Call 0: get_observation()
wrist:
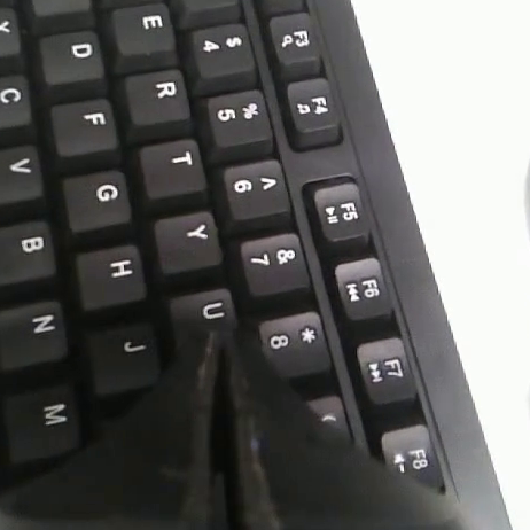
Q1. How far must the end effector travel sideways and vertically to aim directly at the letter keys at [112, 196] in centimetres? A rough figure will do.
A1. Left 3 centimetres, up 4 centimetres

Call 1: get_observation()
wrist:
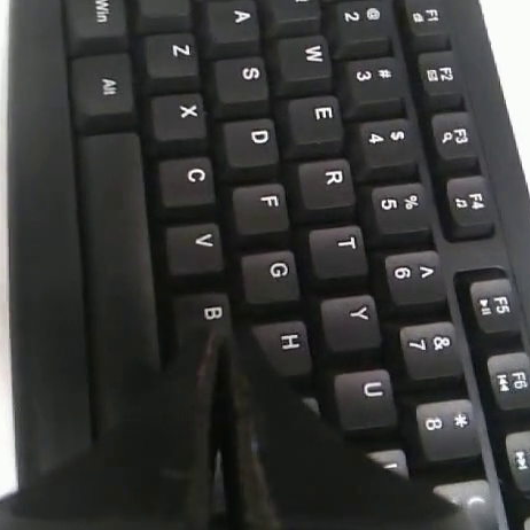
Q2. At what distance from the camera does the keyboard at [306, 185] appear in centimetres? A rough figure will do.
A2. 15 centimetres

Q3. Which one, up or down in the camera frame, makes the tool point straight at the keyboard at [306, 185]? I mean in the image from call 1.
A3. Up

